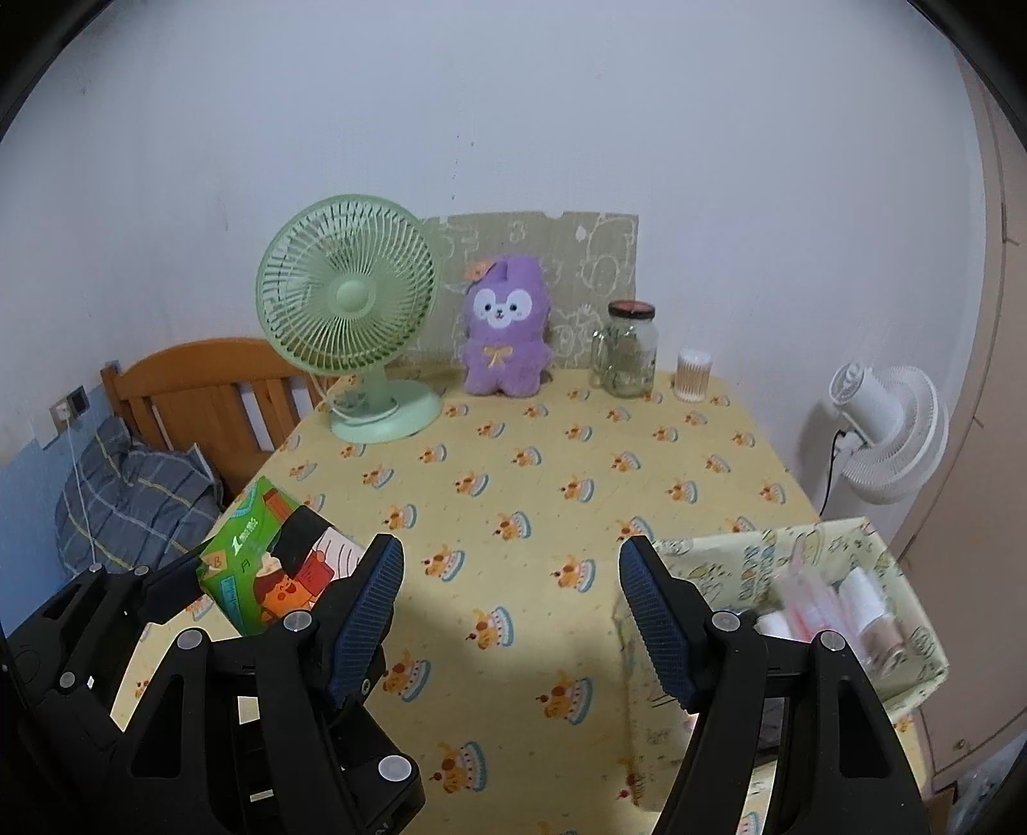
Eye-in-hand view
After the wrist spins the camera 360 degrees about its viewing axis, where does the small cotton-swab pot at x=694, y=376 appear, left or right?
Right.

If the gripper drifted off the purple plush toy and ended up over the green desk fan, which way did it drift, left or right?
Left.

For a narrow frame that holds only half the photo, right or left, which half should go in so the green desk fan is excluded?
Right.

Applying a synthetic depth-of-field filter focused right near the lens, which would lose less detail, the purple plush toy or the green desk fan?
The green desk fan.

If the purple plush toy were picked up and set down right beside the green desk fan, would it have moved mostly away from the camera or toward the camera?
Toward the camera.

